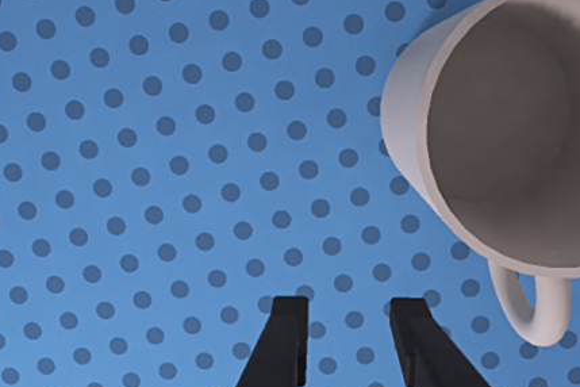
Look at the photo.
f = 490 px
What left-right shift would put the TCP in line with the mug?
Right 0.097 meters

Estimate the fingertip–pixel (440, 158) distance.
0.121 meters

